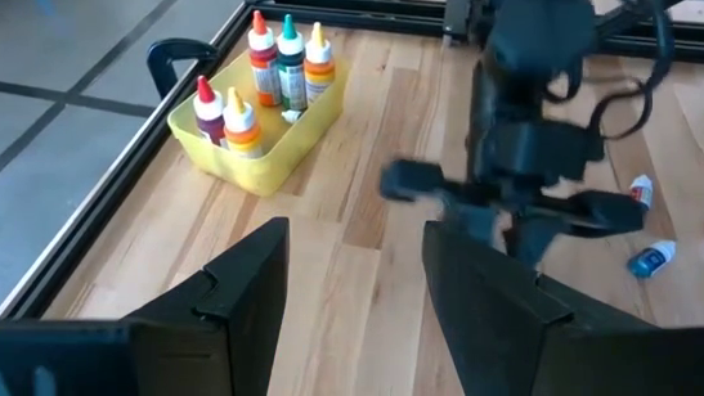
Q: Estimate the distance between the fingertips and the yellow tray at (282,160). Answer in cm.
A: 32.5
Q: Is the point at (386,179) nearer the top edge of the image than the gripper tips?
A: yes
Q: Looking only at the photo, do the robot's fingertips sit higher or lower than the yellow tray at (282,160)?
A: lower
